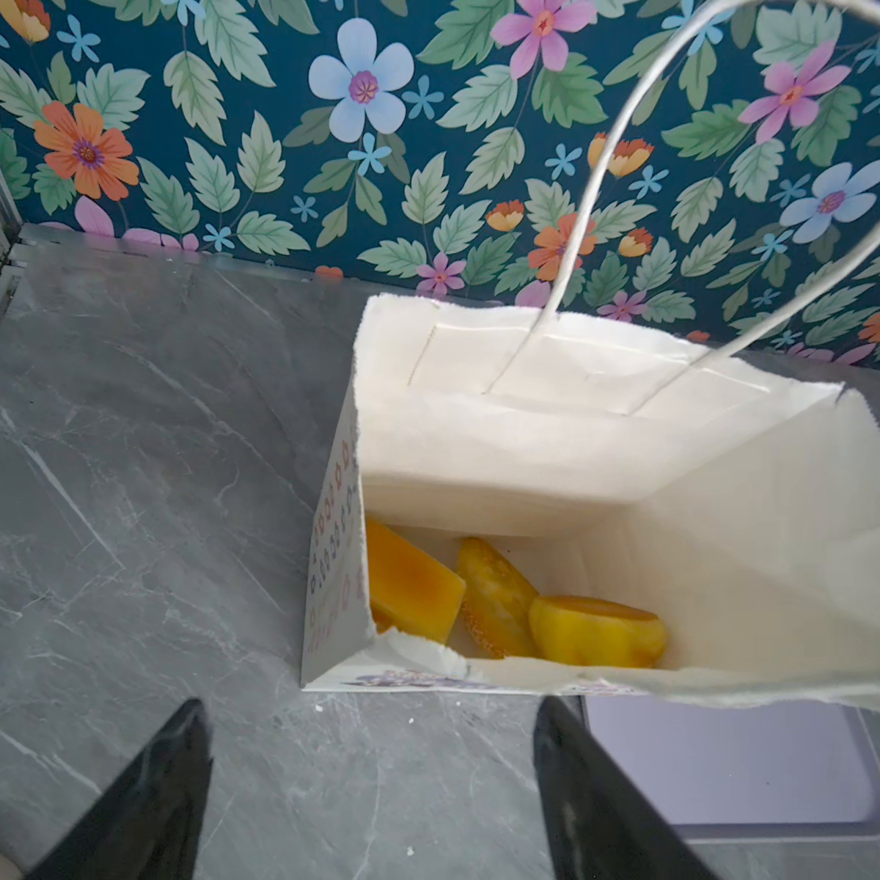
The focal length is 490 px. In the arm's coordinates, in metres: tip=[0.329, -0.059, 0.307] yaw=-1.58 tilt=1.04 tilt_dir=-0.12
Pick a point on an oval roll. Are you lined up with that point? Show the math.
Oval roll: pixel (497, 602)
Where the gripper would land if lowered straight down: (285, 767)
Offset right in the image ≈ 0.142 m
Offset up in the image ≈ 0.096 m
Image right, in the arm's axes = (cos(yaw), sin(yaw)) = (cos(-1.58), sin(-1.58)) = (-0.009, -1.000)
Image up, in the arm's axes = (-sin(yaw), cos(yaw)) = (1.000, -0.009)
Move = offset right × image right + offset up × image up = 0.142 × (-0.009, -1.000) + 0.096 × (1.000, -0.009) = (0.095, -0.143) m
New position = tip + move = (0.329, -0.059) + (0.095, -0.143) = (0.424, -0.202) m
Length of the move = √(0.095² + (-0.143)²) = 0.172 m
Lined up (within 0.02 m)? 0.172 ≥ 0.02, so no
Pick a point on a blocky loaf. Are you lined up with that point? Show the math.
Blocky loaf: pixel (413, 587)
Where the gripper would land if lowered straight down: (285, 767)
Offset right in the image ≈ 0.072 m
Offset up in the image ≈ 0.096 m
Image right, in the arm's axes = (cos(yaw), sin(yaw)) = (cos(-1.58), sin(-1.58)) = (-0.009, -1.000)
Image up, in the arm's axes = (-sin(yaw), cos(yaw)) = (1.000, -0.009)
Move = offset right × image right + offset up × image up = 0.072 × (-0.009, -1.000) + 0.096 × (1.000, -0.009) = (0.095, -0.073) m
New position = tip + move = (0.329, -0.059) + (0.095, -0.073) = (0.424, -0.132) m
Length of the move = √(0.095² + (-0.073)²) = 0.120 m
Lined up (within 0.02 m)? 0.120 ≥ 0.02, so no
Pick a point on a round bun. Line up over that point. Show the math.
Round bun: pixel (596, 631)
Where the gripper would land if lowered straight down: (285, 767)
Offset right in the image ≈ 0.170 m
Offset up in the image ≈ 0.062 m
Image right, in the arm's axes = (cos(yaw), sin(yaw)) = (cos(-1.58), sin(-1.58)) = (-0.009, -1.000)
Image up, in the arm's axes = (-sin(yaw), cos(yaw)) = (1.000, -0.009)
Move = offset right × image right + offset up × image up = 0.170 × (-0.009, -1.000) + 0.062 × (1.000, -0.009) = (0.060, -0.171) m
New position = tip + move = (0.329, -0.059) + (0.060, -0.171) = (0.389, -0.230) m
Length of the move = √(0.060² + (-0.171)²) = 0.181 m
Lined up already (within 0.02 m)? 0.181 ≥ 0.02, so no
